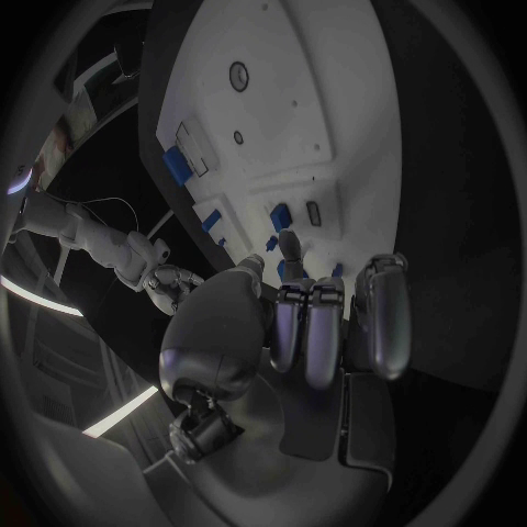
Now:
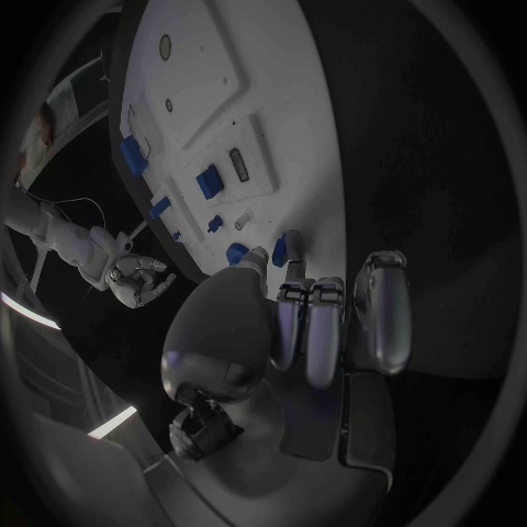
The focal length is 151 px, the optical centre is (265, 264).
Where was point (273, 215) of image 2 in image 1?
[333, 251]
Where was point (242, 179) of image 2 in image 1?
[313, 223]
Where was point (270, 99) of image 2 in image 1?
[352, 175]
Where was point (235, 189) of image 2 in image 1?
[304, 228]
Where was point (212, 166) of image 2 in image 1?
[284, 205]
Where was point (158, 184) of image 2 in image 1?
[205, 196]
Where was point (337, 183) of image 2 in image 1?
[389, 245]
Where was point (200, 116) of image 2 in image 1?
[279, 163]
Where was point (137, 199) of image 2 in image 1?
[170, 198]
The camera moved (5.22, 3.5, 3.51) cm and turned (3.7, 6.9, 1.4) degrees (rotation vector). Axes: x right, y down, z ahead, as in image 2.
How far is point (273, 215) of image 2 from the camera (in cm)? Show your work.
Same point in image 1: (333, 251)
Lens distortion: too large to triangulate
Estimated depth ≈ 14.3 cm
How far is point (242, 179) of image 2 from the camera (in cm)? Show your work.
Same point in image 1: (313, 223)
Lens distortion: too large to triangulate
Estimated depth ≈ 12.4 cm
